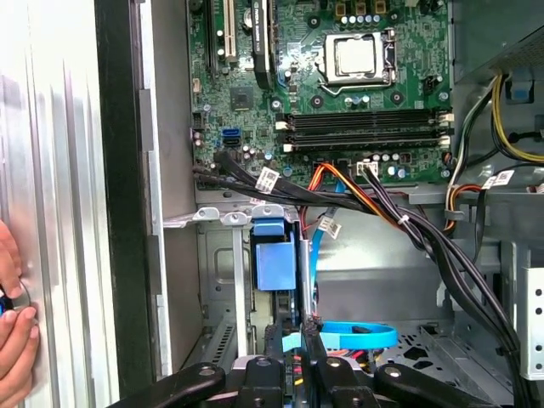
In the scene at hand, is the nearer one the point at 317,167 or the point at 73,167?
the point at 317,167

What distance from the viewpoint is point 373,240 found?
0.340m

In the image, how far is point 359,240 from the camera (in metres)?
0.340

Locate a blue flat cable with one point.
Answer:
(348,335)

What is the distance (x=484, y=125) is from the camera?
31.9cm

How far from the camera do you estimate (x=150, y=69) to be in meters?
0.173

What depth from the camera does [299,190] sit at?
0.258 meters

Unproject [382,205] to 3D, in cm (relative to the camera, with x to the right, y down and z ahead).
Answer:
(8.8, -0.2, 26.9)

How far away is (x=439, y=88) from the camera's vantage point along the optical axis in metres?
0.313

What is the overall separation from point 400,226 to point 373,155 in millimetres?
75

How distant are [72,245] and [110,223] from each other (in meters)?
0.229

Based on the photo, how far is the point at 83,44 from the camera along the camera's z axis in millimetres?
344

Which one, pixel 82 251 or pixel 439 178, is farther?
pixel 82 251

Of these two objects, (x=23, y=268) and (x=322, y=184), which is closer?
(x=322, y=184)

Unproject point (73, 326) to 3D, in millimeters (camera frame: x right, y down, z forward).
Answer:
(-215, 129, 360)

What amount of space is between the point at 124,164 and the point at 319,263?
226mm

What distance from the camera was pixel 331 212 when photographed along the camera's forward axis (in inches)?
11.24

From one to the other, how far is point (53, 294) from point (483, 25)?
48.4cm
